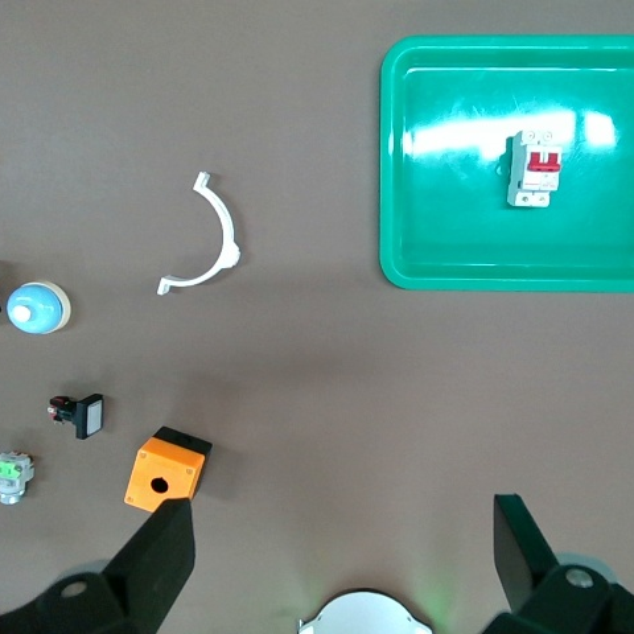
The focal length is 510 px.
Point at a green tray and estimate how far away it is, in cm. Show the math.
Location: (618, 98)
Edge pixels: (543, 36), (543, 289)
Size in the image = 289 - 36 = 253 px
Real size ≈ 26.2 cm
Depth = focal length · real size / size in the image = 510 · 26.2 / 253 = 52.8 cm
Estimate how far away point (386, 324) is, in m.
0.619
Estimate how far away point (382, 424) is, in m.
0.650
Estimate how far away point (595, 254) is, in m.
0.588
